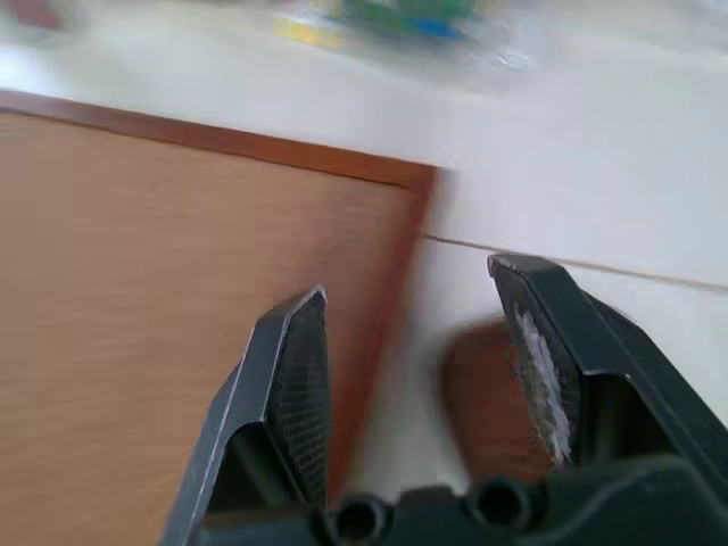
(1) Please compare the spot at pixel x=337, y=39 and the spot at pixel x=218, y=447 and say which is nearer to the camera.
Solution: spot at pixel x=218, y=447
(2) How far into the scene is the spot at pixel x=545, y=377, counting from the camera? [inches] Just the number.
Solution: 2.8
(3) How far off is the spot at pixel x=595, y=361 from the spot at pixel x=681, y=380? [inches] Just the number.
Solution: 0.4
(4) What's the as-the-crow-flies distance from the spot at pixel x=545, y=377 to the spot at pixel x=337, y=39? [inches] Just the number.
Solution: 12.1
